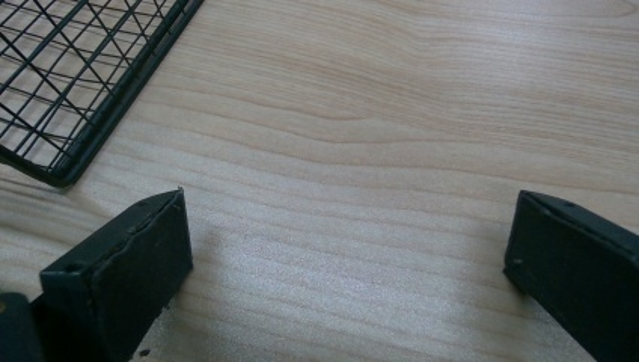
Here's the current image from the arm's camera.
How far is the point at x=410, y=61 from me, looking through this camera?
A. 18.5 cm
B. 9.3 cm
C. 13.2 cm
C
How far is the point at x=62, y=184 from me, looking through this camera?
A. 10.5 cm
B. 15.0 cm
A
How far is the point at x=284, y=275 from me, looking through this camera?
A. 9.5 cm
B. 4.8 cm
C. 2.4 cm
A
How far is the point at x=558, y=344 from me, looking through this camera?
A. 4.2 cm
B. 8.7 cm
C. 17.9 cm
B
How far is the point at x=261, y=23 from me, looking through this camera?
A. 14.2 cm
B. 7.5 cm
A
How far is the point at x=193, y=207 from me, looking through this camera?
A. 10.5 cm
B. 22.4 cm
A
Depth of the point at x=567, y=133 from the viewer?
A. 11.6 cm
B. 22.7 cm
A
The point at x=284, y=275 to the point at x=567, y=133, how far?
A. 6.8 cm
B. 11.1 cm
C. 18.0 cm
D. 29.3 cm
B
